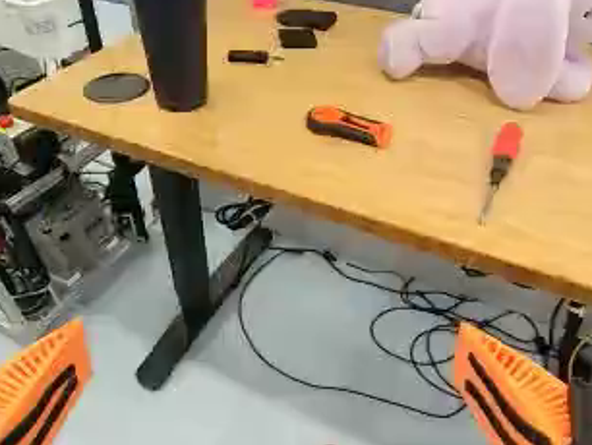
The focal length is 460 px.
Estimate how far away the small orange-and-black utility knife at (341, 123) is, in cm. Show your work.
True span ≈ 10.1 cm
Opposite edges: (307, 116), (390, 135)
Apparent span = √((390 − 307)² + (135 − 116)²) = 85 px
Depth = focal length × true span / apparent span = 460 × 10.1 / 85 = 54.7 cm
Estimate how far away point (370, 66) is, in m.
0.697
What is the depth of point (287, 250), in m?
1.418
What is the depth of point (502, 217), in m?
0.453
